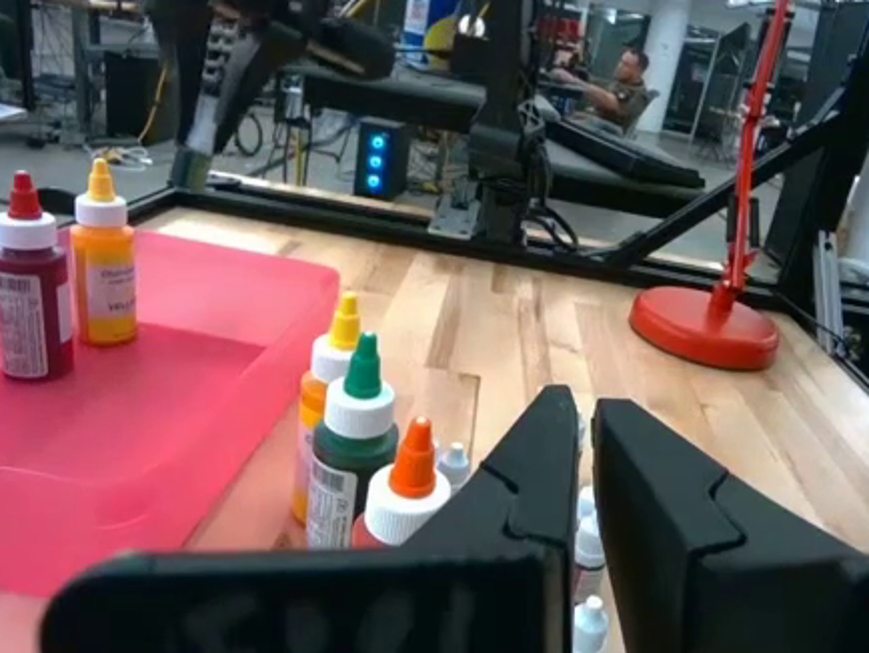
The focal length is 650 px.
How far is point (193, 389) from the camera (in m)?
0.42
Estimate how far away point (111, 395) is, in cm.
40.1
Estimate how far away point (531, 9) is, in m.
0.65
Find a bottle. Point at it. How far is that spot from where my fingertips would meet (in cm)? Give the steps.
Where the fingertips would meet: pixel (592, 417), depth ~ 11.0 cm
Bottle: pixel (27, 257), depth ~ 36.9 cm
Forward = object depth - fingertip depth = 36.9 - 11.0 = 25.9 cm
Right of the fingertips ~ -30.1 cm
Down from the fingertips ~ -4.6 cm
Distance = sqrt(forward**2 + right**2 + down**2) = sqrt(25.9**2 + (-30.1)**2 + (-4.6)**2) = 40.0 cm
